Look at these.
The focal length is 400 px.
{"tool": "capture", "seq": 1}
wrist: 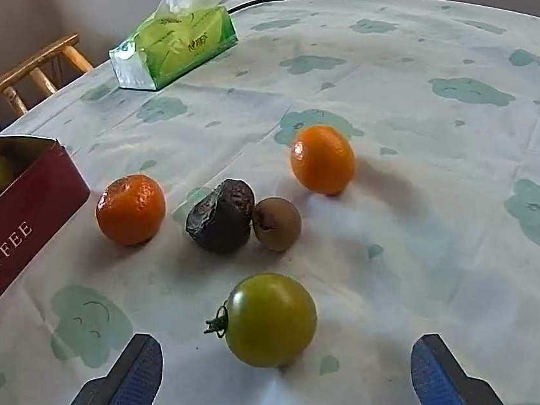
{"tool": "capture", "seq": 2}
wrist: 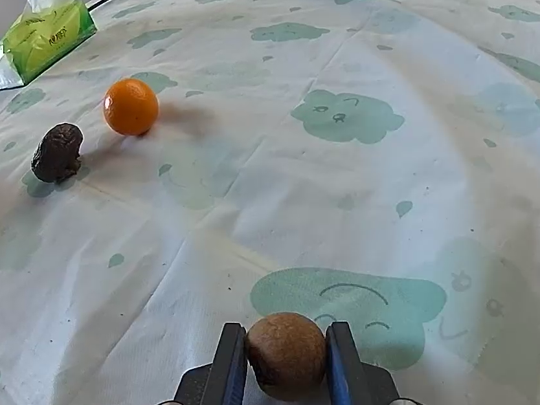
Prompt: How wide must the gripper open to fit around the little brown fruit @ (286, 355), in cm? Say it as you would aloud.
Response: two centimetres

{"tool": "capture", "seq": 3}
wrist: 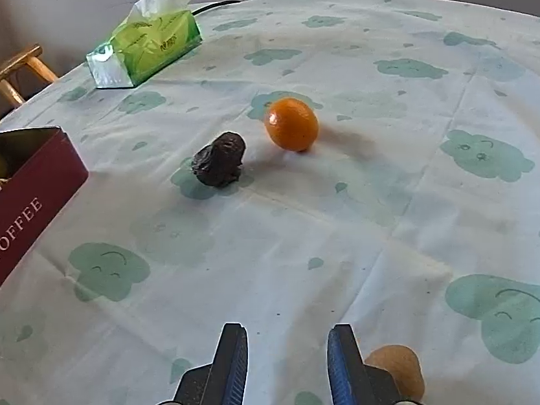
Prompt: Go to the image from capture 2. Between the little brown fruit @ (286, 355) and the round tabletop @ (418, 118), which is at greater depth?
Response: the round tabletop

